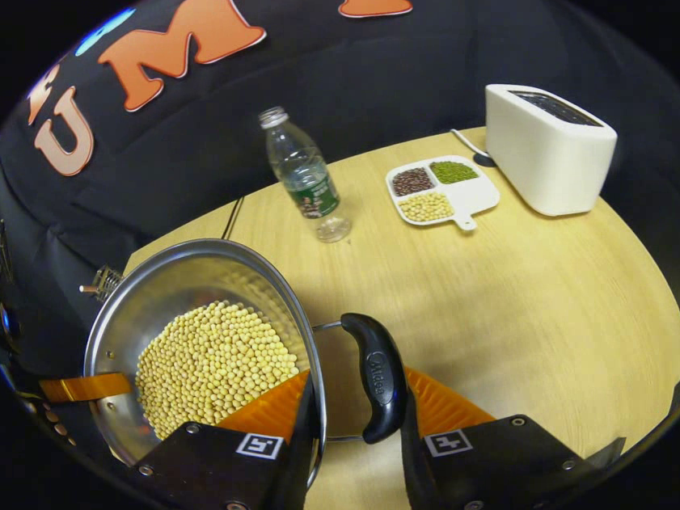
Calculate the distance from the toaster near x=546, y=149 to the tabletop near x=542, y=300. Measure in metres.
0.194 m
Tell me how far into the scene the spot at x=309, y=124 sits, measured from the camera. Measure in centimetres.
51.0 cm
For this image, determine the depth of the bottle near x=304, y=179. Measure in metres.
0.296 m
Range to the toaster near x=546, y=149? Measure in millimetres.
201 mm
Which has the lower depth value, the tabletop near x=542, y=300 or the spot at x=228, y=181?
the tabletop near x=542, y=300
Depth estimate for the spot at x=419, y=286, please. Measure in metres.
0.293 m
